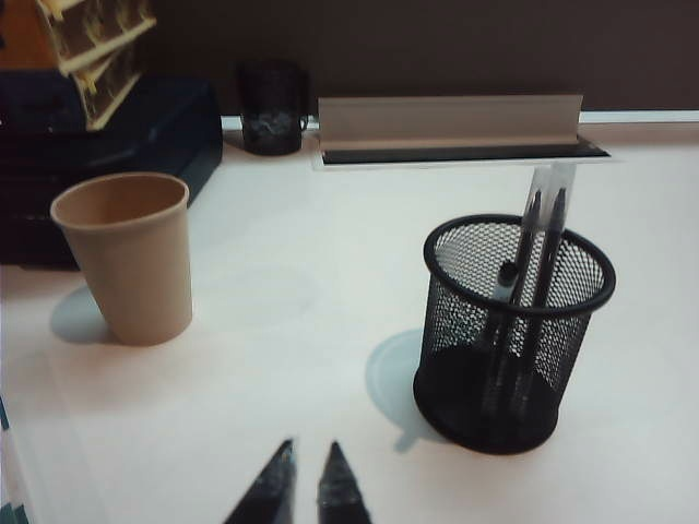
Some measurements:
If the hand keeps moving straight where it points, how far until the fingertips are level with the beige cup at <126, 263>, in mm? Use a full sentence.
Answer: The axial distance from the jaws to the beige cup at <126, 263> is 185mm.
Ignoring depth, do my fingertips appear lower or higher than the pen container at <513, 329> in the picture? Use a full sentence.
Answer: The fingertips are lower in the picture.
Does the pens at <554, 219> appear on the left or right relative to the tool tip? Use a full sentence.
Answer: From the hand's current position, the pens at <554, 219> is to the right.
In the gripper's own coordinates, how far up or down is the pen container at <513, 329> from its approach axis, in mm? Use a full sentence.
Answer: The up/down move of the end effector in its own frame that lines it up with the pen container at <513, 329> is 53mm down.
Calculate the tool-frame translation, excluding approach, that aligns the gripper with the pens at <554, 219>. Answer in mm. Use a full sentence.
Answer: In the gripper's frame, pointing the fingers straight at the pens at <554, 219> calls for a shift of 111mm right and 28mm down.
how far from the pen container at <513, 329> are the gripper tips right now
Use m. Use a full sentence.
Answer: Measured from the fingertips, the pen container at <513, 329> is 0.147m away.
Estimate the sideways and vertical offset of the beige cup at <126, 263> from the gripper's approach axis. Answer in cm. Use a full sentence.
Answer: To line the gripper up with the beige cup at <126, 263> in its own frame, it should move 12.6cm left and 6.0cm down.
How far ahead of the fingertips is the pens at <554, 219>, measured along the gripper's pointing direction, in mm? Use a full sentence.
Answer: Projected onto the approach axis, the distance from the fingertips to the pens at <554, 219> comes to 178mm.
